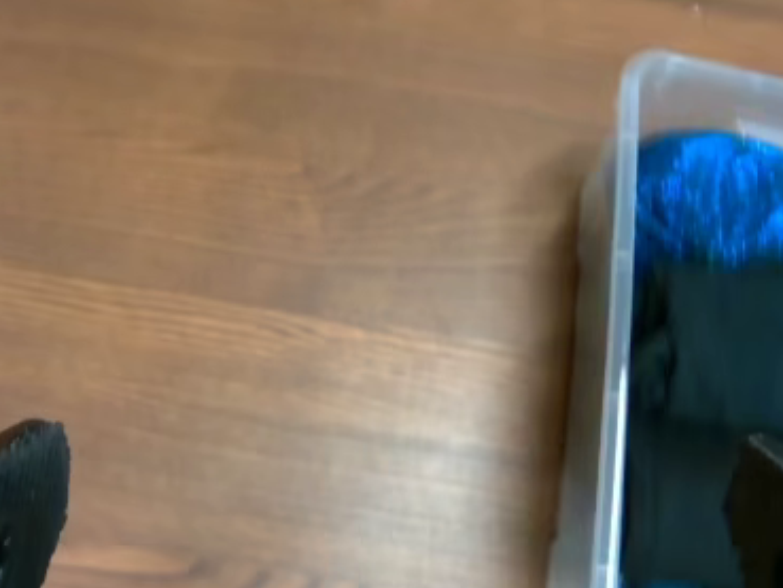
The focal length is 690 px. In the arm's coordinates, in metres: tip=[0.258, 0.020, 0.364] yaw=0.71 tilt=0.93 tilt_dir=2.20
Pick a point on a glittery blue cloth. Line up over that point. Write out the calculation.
Glittery blue cloth: at (743, 204)
Spot straight below the gripper: (323, 540)
Gap right in the picture: about 0.242 m
Gap up in the picture: about 0.185 m
Picture right, in the arm's axes = (cos(yaw), sin(yaw)) = (cos(0.71), sin(0.71)) = (0.758, 0.652)
Picture up, in the arm's axes = (-sin(yaw), cos(yaw)) = (-0.652, 0.758)
Move = gap right * picture right + gap up * picture up = 0.242 * (0.758, 0.652) + 0.185 * (-0.652, 0.758) = (0.063, 0.298) m
Target = tip + move = (0.258, 0.020) + (0.063, 0.298) = (0.321, 0.318) m
Length of the move = sqrt(0.063^2 + 0.298^2) = 0.305 m
Lined up already (within 0.02 m)? 0.305 >= 0.02, so no
